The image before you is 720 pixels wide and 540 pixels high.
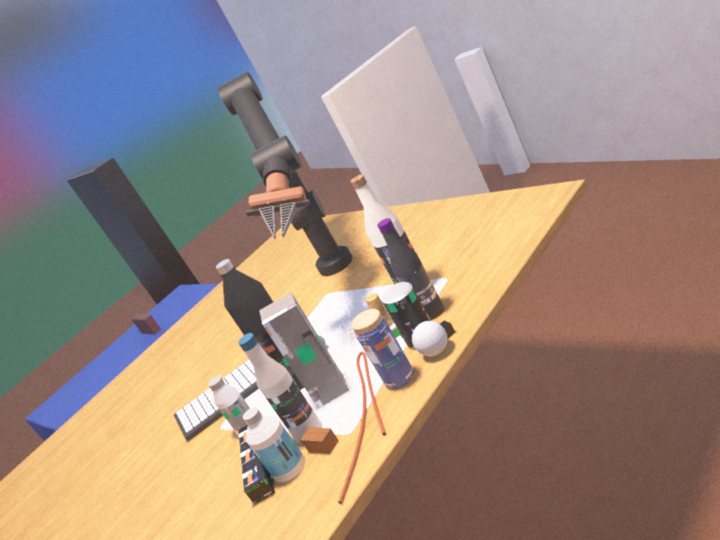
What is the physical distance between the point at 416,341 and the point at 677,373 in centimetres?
130.1

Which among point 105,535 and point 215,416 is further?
point 215,416

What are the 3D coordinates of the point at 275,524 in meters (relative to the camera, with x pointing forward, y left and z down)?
(1.134, 0.138, 0.417)

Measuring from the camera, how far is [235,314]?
4.501 ft

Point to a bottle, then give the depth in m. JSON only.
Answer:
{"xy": [280, 390], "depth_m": 1.234}

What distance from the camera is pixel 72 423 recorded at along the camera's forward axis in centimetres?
186.4

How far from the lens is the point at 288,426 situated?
1.27 meters

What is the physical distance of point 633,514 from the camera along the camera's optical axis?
1863mm

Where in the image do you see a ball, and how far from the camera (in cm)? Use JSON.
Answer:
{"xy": [429, 338], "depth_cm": 128.5}

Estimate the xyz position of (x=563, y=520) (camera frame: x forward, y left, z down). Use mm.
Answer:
(1949, -575, 707)

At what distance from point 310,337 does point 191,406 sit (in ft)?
1.48

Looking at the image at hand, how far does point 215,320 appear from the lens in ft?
6.54

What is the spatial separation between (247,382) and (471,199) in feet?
2.54

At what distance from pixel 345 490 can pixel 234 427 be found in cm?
36.8

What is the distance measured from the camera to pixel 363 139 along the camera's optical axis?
8.435 feet

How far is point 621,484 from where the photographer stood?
1.96 m

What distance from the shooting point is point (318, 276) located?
6.268 ft

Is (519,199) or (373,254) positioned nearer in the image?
(519,199)

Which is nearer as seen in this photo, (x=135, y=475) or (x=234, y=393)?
(x=234, y=393)
